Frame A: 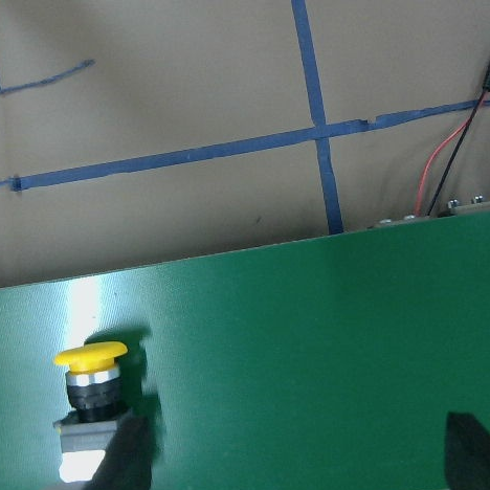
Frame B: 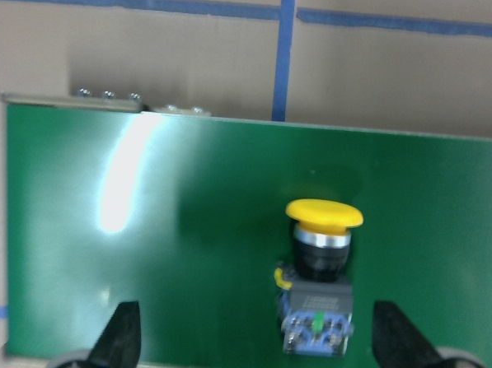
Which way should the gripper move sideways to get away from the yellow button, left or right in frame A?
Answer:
right
